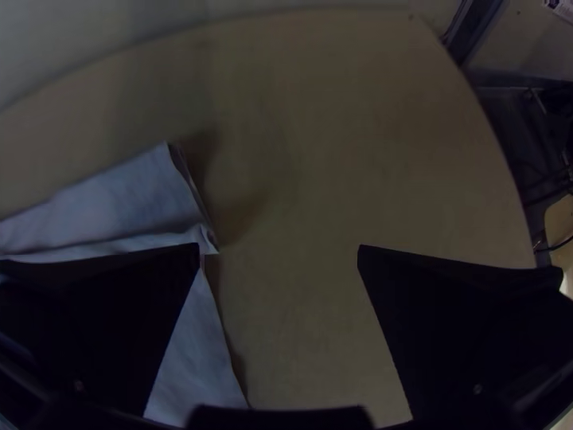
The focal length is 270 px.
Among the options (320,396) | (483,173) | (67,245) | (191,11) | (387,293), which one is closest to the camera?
(387,293)

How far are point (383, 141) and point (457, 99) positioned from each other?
0.409ft

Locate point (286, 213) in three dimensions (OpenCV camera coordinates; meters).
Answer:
(0.000, -0.001, 0.220)

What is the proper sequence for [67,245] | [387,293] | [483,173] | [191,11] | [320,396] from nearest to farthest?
[387,293] < [320,396] < [67,245] < [483,173] < [191,11]

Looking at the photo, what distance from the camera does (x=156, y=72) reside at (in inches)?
10.02

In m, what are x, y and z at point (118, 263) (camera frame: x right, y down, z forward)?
(-0.046, 0.015, 0.064)

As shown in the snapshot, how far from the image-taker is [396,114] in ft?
0.80

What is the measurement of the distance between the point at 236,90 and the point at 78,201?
199 millimetres

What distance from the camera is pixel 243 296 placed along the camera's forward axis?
0.20 metres

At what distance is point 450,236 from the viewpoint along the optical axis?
216 millimetres

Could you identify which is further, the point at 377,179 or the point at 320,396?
the point at 377,179

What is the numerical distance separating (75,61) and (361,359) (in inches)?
19.86

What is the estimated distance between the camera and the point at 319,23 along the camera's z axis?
27.4cm

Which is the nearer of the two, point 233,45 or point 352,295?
point 352,295

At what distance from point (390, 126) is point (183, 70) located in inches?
8.94

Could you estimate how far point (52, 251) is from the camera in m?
0.20

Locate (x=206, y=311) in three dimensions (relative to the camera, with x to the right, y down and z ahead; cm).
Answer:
(-6.2, 7.7, 20.0)

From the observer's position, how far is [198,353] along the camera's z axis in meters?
0.19

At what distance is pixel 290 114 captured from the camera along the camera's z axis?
24.1 cm

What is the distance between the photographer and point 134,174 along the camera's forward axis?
8.64 inches

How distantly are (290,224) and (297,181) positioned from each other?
0.120 feet

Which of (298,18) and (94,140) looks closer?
(94,140)

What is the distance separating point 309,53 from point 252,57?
62mm
